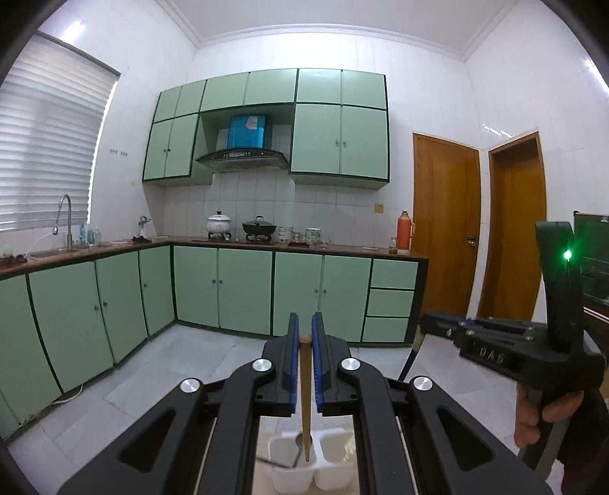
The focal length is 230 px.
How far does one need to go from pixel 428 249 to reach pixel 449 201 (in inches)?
22.76

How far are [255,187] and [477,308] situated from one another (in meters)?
2.753

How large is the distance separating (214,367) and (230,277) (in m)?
0.720

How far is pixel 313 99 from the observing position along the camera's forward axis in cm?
161.4

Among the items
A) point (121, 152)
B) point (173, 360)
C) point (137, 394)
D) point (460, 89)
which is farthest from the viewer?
point (460, 89)

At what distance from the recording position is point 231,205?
225.2 centimetres

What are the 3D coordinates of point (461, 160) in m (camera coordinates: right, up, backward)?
(1.726, 1.083, -1.963)

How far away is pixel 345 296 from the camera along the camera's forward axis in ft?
5.678

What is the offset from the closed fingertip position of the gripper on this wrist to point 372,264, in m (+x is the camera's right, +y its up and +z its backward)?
(0.502, -0.003, -1.547)

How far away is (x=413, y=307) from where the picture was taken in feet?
5.562

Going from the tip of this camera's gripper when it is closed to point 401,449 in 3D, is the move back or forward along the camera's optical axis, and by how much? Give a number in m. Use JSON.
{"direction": "back", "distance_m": 0.092}

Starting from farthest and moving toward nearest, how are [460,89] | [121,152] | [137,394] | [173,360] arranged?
[460,89] > [121,152] > [173,360] > [137,394]

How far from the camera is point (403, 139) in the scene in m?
2.005

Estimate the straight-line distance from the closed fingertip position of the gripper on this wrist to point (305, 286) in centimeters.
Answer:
162.7

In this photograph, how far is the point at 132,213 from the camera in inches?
70.45

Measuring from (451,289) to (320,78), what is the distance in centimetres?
247.7

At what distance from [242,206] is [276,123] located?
0.921 metres

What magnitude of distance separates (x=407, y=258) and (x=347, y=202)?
821 mm

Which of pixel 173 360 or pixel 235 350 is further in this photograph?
pixel 235 350

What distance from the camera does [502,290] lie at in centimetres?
184.8

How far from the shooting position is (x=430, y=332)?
18.4 cm

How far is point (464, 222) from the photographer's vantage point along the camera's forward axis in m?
2.062

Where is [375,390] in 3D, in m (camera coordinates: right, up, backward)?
(0.022, -0.041, -0.062)

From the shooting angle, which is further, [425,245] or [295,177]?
[425,245]

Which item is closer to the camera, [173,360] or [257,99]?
[173,360]

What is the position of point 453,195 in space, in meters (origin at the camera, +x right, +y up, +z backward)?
(1.577, 0.673, -2.034)

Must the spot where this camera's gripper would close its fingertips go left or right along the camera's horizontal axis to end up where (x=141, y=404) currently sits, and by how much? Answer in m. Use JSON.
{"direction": "left", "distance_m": 0.880}
